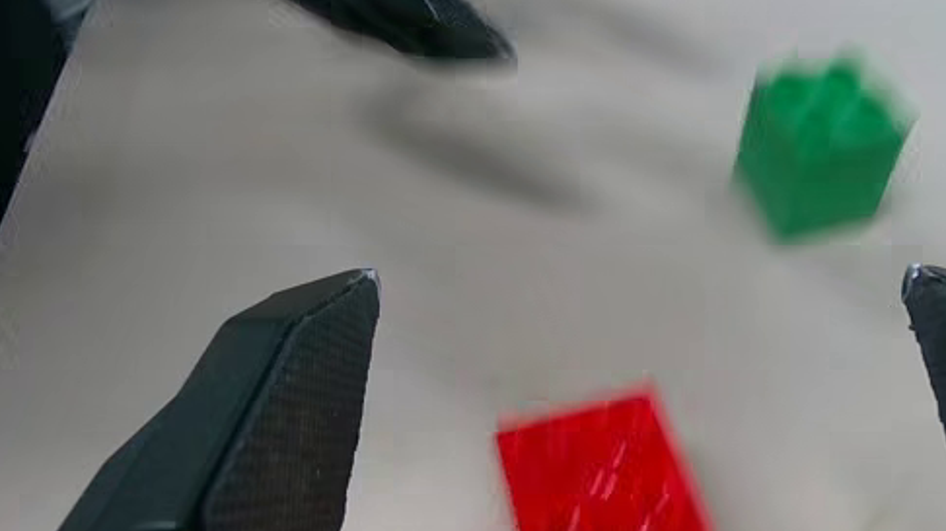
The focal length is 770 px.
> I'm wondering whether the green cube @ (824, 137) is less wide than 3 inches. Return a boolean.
True
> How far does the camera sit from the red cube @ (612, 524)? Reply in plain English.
Looks like 4.8 inches.
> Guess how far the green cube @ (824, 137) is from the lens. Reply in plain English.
7.4 inches, roughly.
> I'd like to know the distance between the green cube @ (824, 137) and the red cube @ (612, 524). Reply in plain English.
I'd say 4.4 inches.
